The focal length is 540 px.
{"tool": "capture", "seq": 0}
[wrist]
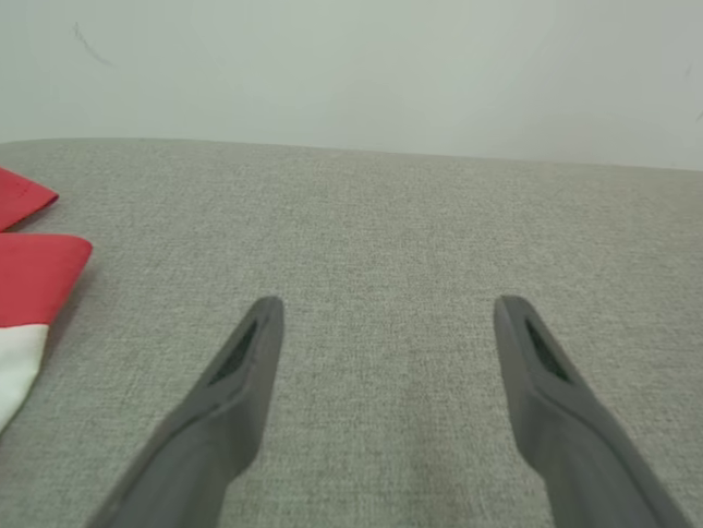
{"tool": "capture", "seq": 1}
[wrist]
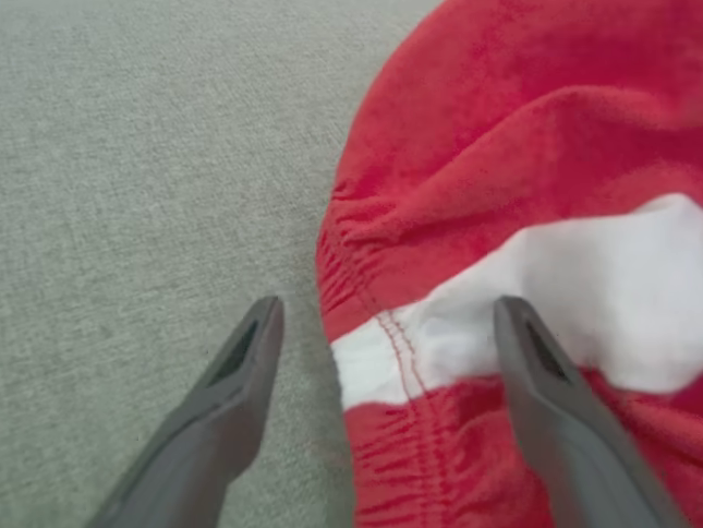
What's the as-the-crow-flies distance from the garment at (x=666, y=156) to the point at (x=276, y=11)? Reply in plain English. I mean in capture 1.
Approximately 21.6 cm.
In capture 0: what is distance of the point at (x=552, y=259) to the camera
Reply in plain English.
21.0 cm from the camera.
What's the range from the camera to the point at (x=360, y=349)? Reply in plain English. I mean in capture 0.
16.5 cm.
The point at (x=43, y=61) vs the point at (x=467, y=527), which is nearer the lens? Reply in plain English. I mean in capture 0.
The closer one is the point at (x=467, y=527).
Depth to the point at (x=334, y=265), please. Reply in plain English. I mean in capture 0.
The depth is 20.3 cm.
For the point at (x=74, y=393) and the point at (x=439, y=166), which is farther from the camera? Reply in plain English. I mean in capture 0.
Looks like the point at (x=439, y=166).
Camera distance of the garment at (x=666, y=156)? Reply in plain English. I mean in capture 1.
The camera is 8.4 cm from the garment at (x=666, y=156).
